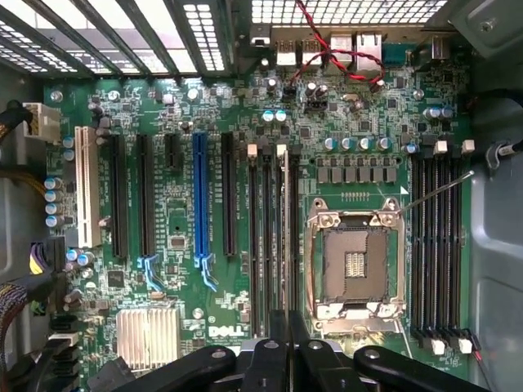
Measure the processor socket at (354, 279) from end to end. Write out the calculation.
Actual size ≈ 9.1 cm
Endpoints: (354, 210), (354, 331)
Apparent size = 331 - 210 = 121 px
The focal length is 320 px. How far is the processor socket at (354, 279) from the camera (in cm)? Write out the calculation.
Depth = focal length · actual size / apparent size = 320 · 9.1 / 121 = 24.1 cm
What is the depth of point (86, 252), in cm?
24.0
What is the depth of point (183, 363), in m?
0.088
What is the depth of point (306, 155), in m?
0.244
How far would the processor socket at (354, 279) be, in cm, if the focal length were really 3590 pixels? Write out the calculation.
Depth = focal length · actual size / apparent size = 3590 · 9.1 / 121 = 270.0 cm
